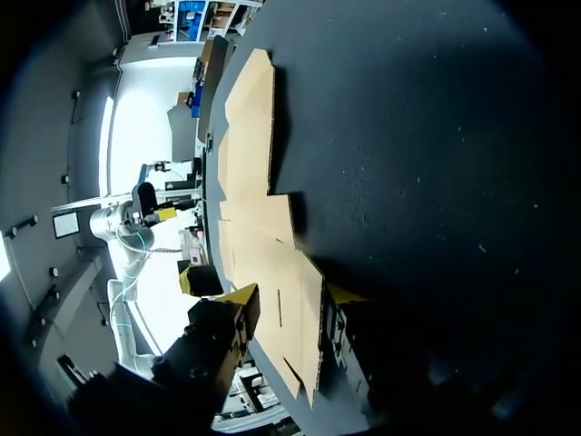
### For this image, is the camera closer to the point at (152, 128) or not, when compared with the point at (383, 152)?
no

### What's the camera's distance to the point at (294, 117)? Measure in m. Digits only.
0.12

### Could you check which is nearer to the camera, the point at (148, 330) or the point at (213, 248)?
point at (213, 248)

### Camera-to-point at (157, 153) range? Measure in m. Digits only.
2.48

### What's the depth to the point at (195, 77)? Measure in m. Digits only.
2.17

